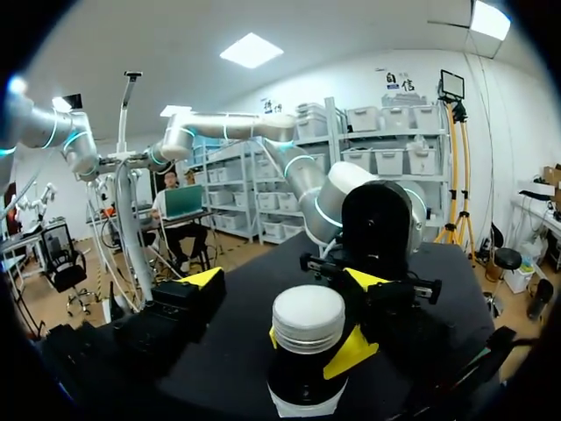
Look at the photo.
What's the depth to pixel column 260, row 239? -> 2.49 m
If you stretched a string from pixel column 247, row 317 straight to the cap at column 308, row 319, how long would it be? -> 0.31 m
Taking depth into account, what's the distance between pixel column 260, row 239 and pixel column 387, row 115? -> 2.14 m
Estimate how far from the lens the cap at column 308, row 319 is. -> 0.08 m
